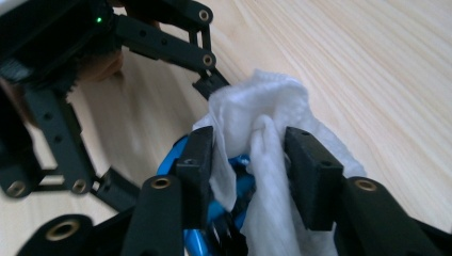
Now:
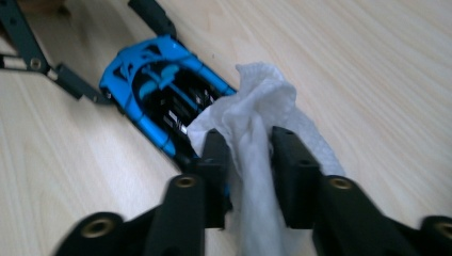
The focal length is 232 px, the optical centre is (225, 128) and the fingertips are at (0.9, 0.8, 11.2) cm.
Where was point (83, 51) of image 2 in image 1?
[134, 126]
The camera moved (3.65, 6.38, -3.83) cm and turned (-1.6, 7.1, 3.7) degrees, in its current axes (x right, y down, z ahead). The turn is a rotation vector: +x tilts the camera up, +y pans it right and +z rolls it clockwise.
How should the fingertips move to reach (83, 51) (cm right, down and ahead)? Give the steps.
Match in image 1: (134, 126)
Lens distortion: small
Without the rotation = (134, 126) rotated by (1.6, -7.1, -3.7) degrees = (99, 126)
Parallax in y = 126 - 51 = 75 px
Pixels from centre = 126 - 128 = -2 px
Depth = (focal length * move down - pixels from centre * move ahead) / parallax = (232 * 6.38 - (-2) * (-3.83)) / 75 = (1480.16 - 7.66) / 75 = 1472.5 / 75 = 19.6 cm
Right of the camera = (x - centre x) * depth / focal length = (83 - 225) * 19.6 / 232 = -12.0 cm
Down from the camera = (y - centre y) * depth / focal length = (51 - 128) * 19.6 / 232 = -6.5 cm
From the fingertips = (right, down, depth) - fingertips = (-12.0, -6.5, 19.6) - (0.9, 0.8, 11.2) = (-12.9, -7.3, 8.4) cm
If I closed now, would that point be between the fingertips? no
